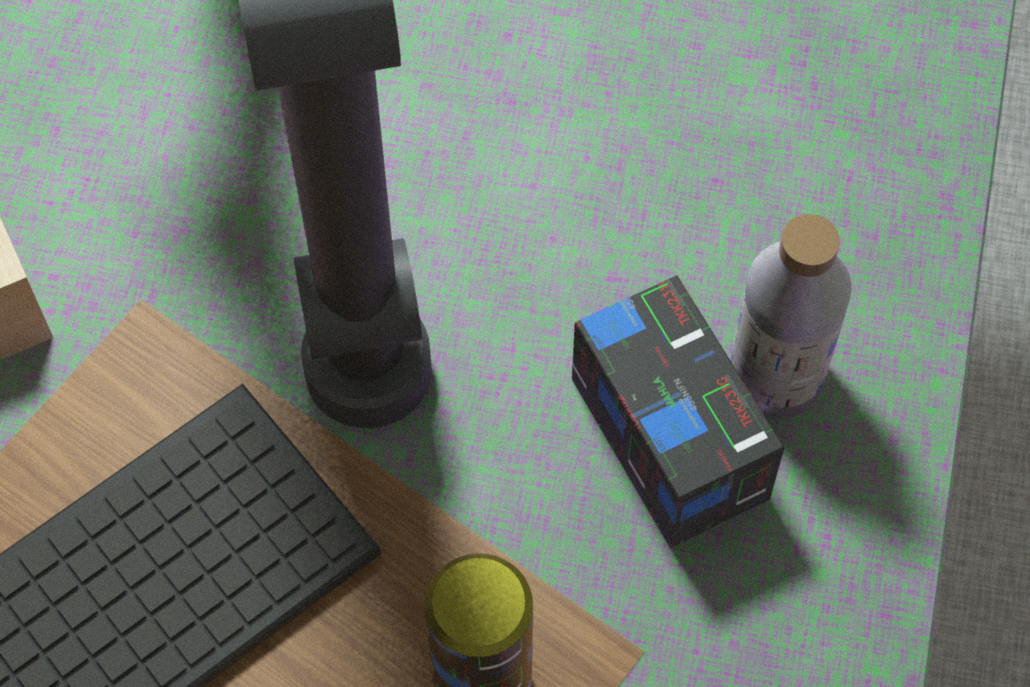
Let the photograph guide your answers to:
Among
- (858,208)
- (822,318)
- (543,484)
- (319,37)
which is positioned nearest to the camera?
(319,37)

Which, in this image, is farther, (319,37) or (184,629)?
(184,629)

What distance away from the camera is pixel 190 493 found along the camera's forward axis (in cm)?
117.3

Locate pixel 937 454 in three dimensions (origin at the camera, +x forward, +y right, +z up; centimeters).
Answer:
(120.1, 24.1, -6.4)

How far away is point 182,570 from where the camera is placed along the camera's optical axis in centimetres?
115.2

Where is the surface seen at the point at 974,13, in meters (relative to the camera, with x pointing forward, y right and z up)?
(1.337, 0.292, 0.210)

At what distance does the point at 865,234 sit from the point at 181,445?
0.426m

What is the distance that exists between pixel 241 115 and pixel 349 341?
0.243 m

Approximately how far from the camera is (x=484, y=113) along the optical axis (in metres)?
1.304

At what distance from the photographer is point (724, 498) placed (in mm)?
1146

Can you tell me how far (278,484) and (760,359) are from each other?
0.278 meters

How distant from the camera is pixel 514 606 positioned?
1019mm

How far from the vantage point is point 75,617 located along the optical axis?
3.739 feet

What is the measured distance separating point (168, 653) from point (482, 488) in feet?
0.650

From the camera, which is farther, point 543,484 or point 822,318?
point 543,484

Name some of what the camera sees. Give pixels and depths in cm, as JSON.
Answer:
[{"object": "bottle", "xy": [792, 317], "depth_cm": 110.6}, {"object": "can", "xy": [479, 623], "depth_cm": 101.5}]

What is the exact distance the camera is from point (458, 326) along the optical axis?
4.062 feet

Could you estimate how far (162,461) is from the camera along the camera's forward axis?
118.4 centimetres
